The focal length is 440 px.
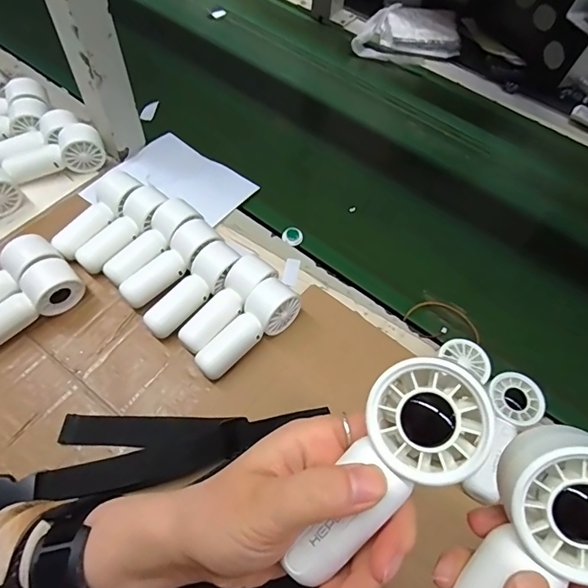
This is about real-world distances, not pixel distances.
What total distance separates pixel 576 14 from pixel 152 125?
620 mm

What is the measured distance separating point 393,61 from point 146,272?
0.530m

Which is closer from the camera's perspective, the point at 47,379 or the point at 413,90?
the point at 47,379

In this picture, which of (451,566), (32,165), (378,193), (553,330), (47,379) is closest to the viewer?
(451,566)

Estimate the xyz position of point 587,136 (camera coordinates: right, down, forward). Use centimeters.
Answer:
(41.9, -22.5, 63.3)

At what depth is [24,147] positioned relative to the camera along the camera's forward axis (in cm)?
51.1

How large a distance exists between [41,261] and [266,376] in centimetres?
23.4

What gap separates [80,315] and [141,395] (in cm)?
10.9

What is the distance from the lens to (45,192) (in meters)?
0.519

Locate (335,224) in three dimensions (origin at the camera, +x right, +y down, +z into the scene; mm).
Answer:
(77, -128, 818)

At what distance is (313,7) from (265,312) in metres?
0.607

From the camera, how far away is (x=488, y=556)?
17.2cm

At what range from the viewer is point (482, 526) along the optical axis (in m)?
0.181

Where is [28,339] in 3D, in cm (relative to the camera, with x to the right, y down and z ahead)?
(-25.4, 4.3, 42.3)

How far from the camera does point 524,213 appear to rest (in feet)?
2.308

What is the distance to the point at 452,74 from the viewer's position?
2.234ft

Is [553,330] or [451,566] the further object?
[553,330]

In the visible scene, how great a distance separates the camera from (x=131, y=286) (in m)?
0.432

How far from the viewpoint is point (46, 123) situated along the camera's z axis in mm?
517

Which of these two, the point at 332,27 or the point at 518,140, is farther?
the point at 332,27

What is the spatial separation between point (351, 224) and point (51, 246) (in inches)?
20.30

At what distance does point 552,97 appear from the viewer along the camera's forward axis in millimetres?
659

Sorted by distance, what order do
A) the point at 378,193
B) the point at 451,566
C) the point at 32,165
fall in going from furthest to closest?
the point at 378,193 > the point at 32,165 > the point at 451,566
